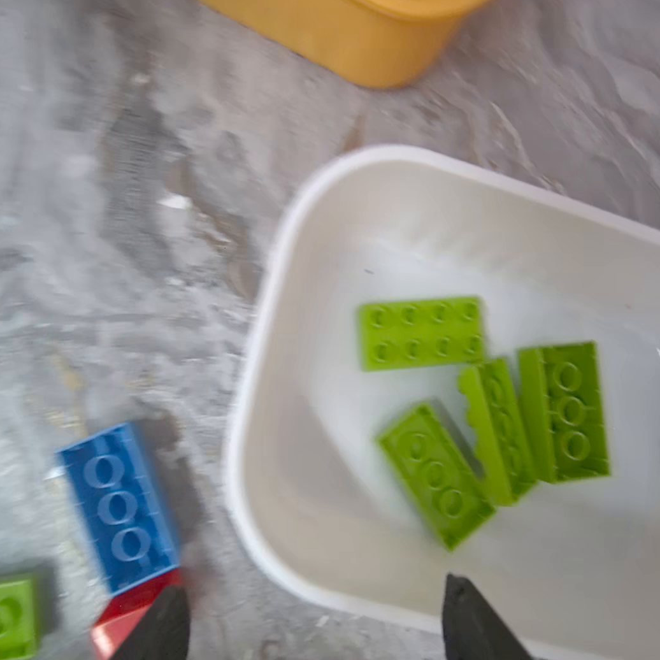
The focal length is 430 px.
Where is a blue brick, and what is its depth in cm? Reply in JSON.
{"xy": [107, 463], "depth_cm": 18.9}
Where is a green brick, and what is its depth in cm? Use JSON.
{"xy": [434, 471], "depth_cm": 21.4}
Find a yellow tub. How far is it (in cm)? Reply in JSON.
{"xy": [374, 33], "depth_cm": 18.6}
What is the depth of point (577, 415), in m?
0.212
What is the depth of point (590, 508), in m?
0.234
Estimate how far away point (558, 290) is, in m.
0.227
